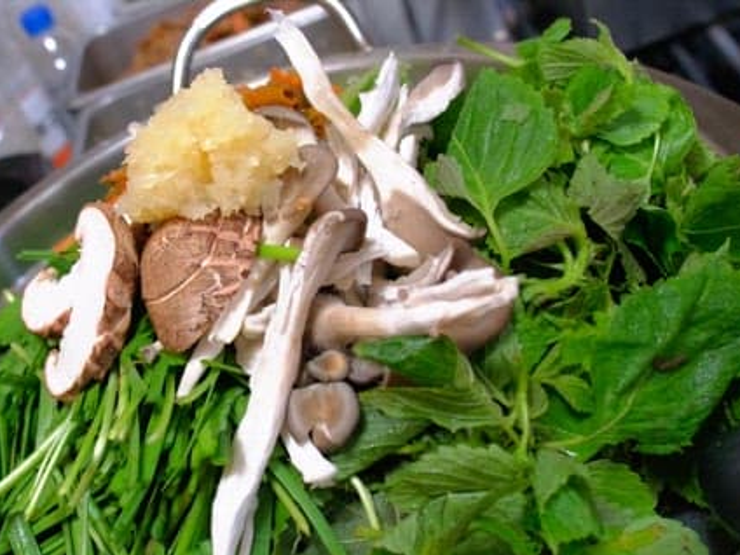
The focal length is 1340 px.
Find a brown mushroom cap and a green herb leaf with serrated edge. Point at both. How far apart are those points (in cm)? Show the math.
Brown mushroom cap: at (86, 302), depth ≈ 43.9 cm
Green herb leaf with serrated edge: at (667, 360), depth ≈ 39.4 cm
Offset in the image plane ≈ 17.7 cm
Depth offset = 43.9 − 39.4 = 4.5 cm
Total distance = √(offset in the image plane² + depth offset²) = √(17.7² + 4.5²) = 18.3 cm
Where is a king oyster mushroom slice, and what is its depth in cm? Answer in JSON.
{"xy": [271, 391], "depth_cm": 41.7}
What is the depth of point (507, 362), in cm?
41.3
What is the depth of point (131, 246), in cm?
44.4
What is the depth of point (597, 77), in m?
0.445
